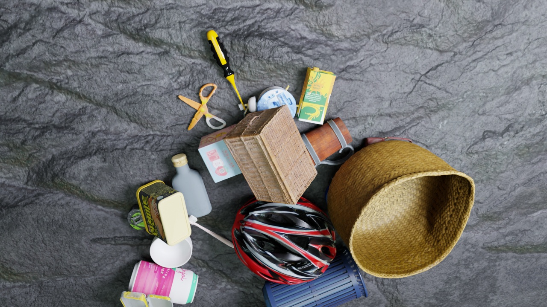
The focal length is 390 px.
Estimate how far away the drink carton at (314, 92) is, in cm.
89.3
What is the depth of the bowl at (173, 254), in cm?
101.0
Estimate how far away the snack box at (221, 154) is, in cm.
90.8
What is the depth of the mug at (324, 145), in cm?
92.8
